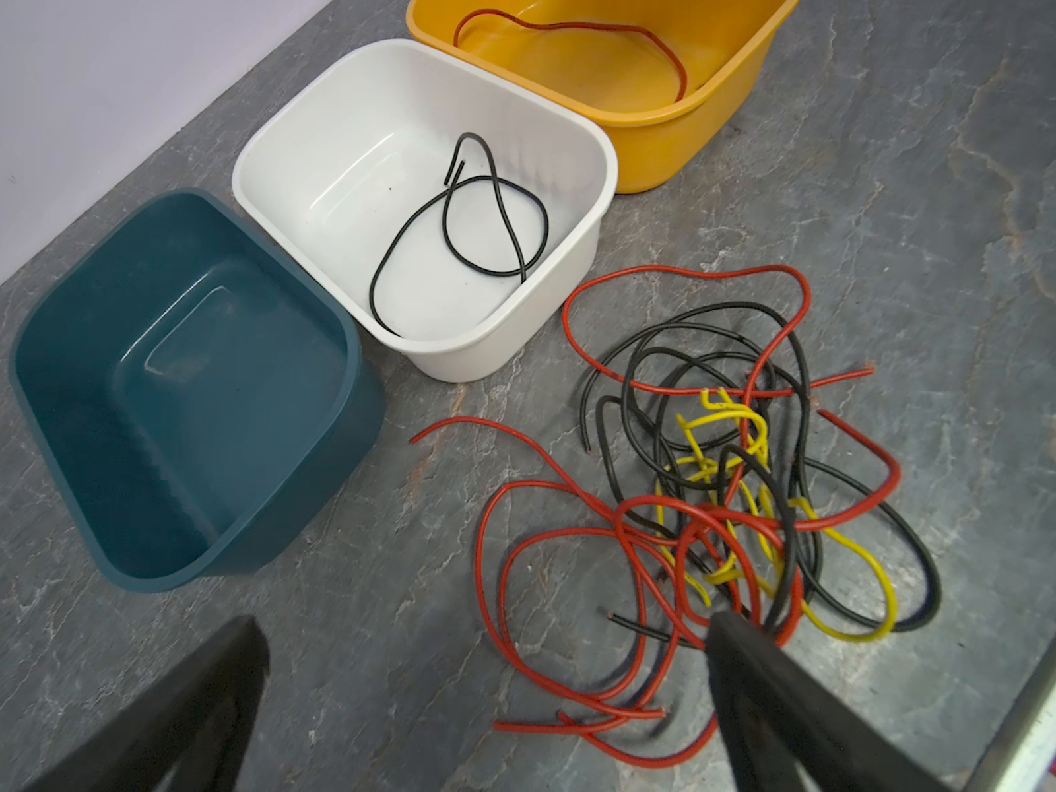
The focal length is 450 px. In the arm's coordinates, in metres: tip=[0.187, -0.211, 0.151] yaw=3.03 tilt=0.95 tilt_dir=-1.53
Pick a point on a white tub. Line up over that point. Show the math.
White tub: pixel (346, 160)
Where the gripper would land: (535, 637)
Gap right in the image ≈ -0.128 m
Gap up in the image ≈ 0.323 m
Image right, in the arm's axes = (cos(yaw), sin(yaw)) = (cos(3.03), sin(3.03)) = (-0.994, 0.111)
Image up, in the arm's axes = (-sin(yaw), cos(yaw)) = (-0.111, -0.994)
Move = gap right × image right + gap up × image up = -0.128 × (-0.994, 0.111) + 0.323 × (-0.111, -0.994) = (0.091, -0.335) m
Target = tip + move = (0.187, -0.211) + (0.091, -0.335) = (0.278, -0.546) m
Length of the move = √(0.091² + (-0.335)²) = 0.347 m
Lined up before the move (within 0.02 m)? 0.347 ≥ 0.02, so no
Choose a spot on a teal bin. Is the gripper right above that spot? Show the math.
Teal bin: pixel (200, 394)
Where the gripper would land: (535, 637)
Gap right in the image ≈ -0.228 m
Gap up in the image ≈ 0.147 m
Image right, in the arm's axes = (cos(yaw), sin(yaw)) = (cos(3.03), sin(3.03)) = (-0.994, 0.111)
Image up, in the arm's axes = (-sin(yaw), cos(yaw)) = (-0.111, -0.994)
Move = gap right × image right + gap up × image up = -0.228 × (-0.994, 0.111) + 0.147 × (-0.111, -0.994) = (0.210, -0.171) m
Target = tip + move = (0.187, -0.211) + (0.210, -0.171) = (0.397, -0.382) m
Length of the move = √(0.210² + (-0.171)²) = 0.271 m
Lined up (within 0.02 m)? 0.271 ≥ 0.02, so no
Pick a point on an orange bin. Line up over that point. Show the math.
Orange bin: pixel (610, 75)
Where the gripper would land: (535, 637)
Gap right in the image ≈ 0.087 m
Gap up in the image ≈ 0.363 m
Image right, in the arm's axes = (cos(yaw), sin(yaw)) = (cos(3.03), sin(3.03)) = (-0.994, 0.111)
Image up, in the arm's axes = (-sin(yaw), cos(yaw)) = (-0.111, -0.994)
Move = gap right × image right + gap up × image up = 0.087 × (-0.994, 0.111) + 0.363 × (-0.111, -0.994) = (-0.127, -0.351) m
Target = tip + move = (0.187, -0.211) + (-0.127, -0.351) = (0.060, -0.562) m
Length of the move = √((-0.127)² + (-0.351)²) = 0.373 m
Lined up before the move (within 0.02 m)? 0.373 ≥ 0.02, so no
